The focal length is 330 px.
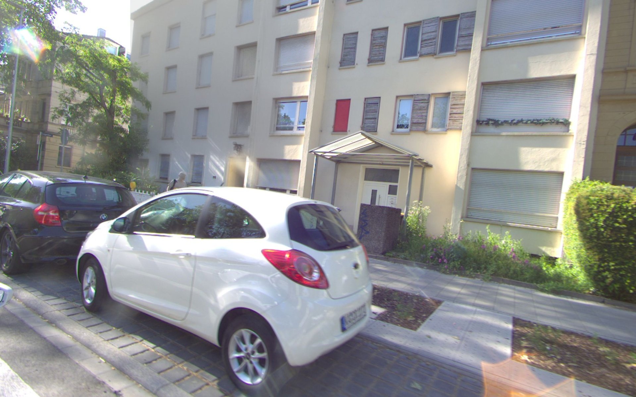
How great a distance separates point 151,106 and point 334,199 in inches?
616

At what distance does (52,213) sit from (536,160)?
11.9 meters

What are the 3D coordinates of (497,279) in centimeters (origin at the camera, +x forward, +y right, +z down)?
(738, 401, 157)

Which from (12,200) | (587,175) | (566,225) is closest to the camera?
(12,200)

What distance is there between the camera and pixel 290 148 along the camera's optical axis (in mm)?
14971

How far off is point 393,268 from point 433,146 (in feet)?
20.5

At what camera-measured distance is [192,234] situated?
373 cm

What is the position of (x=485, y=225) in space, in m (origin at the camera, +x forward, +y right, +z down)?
(10.78, 5.46, 0.56)

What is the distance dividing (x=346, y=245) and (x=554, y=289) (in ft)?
20.2

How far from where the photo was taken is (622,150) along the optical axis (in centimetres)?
1024

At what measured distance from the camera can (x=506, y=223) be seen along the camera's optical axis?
10483 millimetres

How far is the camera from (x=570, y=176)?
31.6 ft

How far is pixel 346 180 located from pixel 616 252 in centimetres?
932

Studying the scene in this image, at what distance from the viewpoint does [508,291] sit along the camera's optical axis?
21.7 feet

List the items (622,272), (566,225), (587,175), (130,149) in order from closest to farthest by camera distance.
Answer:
(622,272) < (566,225) < (587,175) < (130,149)

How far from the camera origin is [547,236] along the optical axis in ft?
32.6

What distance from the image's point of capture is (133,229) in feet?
11.0

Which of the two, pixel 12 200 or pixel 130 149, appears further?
pixel 130 149

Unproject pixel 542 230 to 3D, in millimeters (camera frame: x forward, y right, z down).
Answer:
(9918, 6752, 660)

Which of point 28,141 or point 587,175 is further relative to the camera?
point 28,141

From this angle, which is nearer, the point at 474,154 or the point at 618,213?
the point at 618,213

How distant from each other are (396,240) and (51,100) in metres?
35.6

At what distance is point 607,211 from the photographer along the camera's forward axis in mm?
6313
